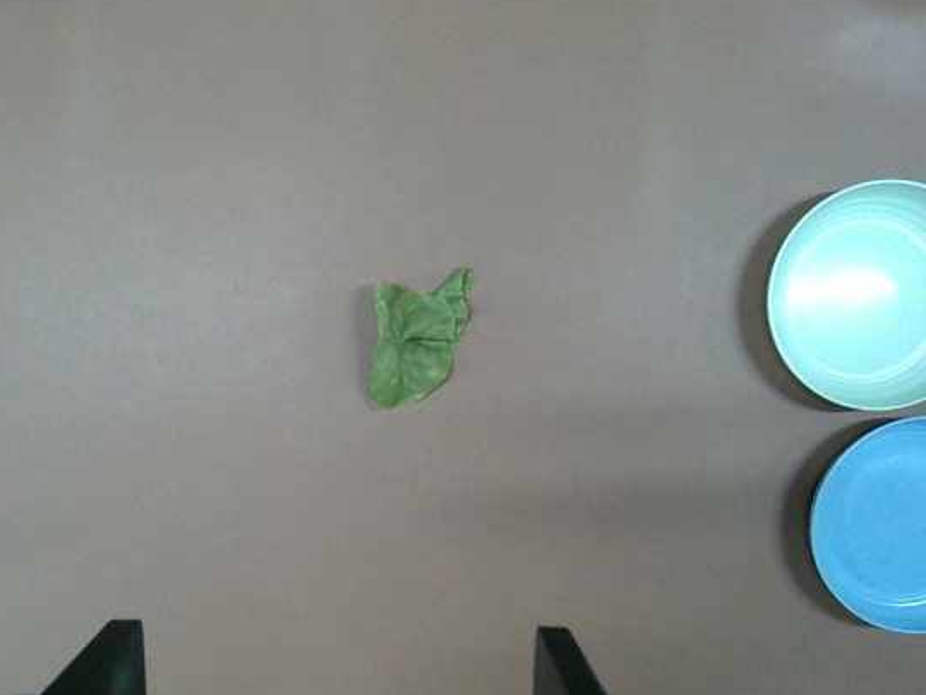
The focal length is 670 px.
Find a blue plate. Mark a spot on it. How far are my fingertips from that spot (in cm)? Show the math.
Where the fingertips would meet: at (340, 658), depth ≈ 16.4 cm
Blue plate: at (870, 498), depth ≈ 59.5 cm
Forward = object depth - fingertip depth = 59.5 - 16.4 = 43.1 cm
Right of the fingertips ≈ 45.1 cm
Down from the fingertips ≈ 2.0 cm
Straight-line distance = √(forward² + right² + down²) = √(43.1² + 45.1² + 2.0²) = 62.4 cm
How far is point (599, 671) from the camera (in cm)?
62.2
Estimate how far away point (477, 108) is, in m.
0.59
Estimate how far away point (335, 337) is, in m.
0.60
